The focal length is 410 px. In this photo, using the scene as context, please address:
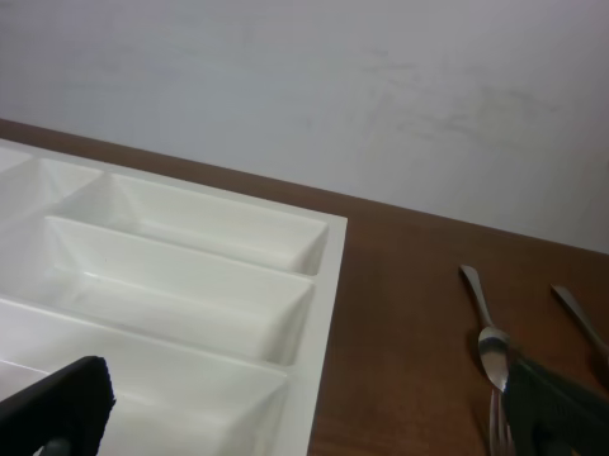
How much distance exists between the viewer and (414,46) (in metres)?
0.53

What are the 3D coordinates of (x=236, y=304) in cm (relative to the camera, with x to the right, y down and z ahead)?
(-5.9, 6.7, 35.7)

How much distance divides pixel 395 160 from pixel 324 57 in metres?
0.18

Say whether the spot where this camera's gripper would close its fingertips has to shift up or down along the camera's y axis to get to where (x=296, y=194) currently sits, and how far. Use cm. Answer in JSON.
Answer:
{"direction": "up", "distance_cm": 8.3}

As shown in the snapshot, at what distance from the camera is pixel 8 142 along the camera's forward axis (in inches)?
18.28

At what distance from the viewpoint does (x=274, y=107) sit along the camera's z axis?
0.59 m

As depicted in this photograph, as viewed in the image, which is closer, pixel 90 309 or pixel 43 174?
pixel 90 309

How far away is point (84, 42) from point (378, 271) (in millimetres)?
526

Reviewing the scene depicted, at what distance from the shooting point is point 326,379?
0.31m

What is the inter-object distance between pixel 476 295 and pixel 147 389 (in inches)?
13.16

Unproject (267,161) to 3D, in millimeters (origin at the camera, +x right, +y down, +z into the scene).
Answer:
(-57, -102, 631)

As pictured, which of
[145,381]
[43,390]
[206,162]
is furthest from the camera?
[206,162]

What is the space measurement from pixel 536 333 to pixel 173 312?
1.141ft

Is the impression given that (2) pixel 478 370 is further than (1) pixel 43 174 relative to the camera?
No

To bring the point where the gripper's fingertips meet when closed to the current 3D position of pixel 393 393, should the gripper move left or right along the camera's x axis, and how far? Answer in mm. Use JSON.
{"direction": "right", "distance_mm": 69}

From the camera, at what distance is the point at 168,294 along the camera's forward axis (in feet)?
1.19

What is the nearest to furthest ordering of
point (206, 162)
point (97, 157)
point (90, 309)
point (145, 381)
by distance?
point (145, 381) < point (90, 309) < point (97, 157) < point (206, 162)

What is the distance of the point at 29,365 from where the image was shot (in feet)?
0.90

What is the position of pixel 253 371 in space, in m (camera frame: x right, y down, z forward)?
(-0.031, 0.088, 0.251)

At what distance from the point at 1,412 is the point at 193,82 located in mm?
591

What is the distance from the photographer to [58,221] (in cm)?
35.7

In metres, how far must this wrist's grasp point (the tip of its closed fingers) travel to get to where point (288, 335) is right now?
0.24

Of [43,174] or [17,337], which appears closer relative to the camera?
[17,337]

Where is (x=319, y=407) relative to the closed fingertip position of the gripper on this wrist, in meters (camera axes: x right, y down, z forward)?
(0.011, 0.092, 0.195)

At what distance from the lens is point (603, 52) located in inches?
19.57

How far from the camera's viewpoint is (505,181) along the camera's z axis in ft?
1.94

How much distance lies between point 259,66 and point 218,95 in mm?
74
